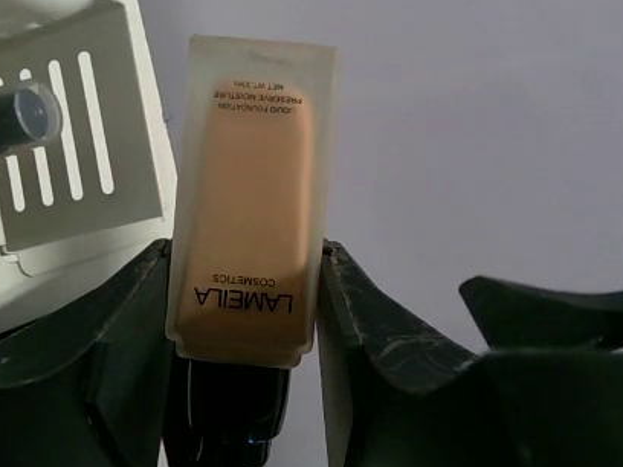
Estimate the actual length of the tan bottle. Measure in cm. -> approximately 6.7 cm
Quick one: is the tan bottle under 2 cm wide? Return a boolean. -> false
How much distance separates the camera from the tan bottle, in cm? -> approximately 12.3 cm
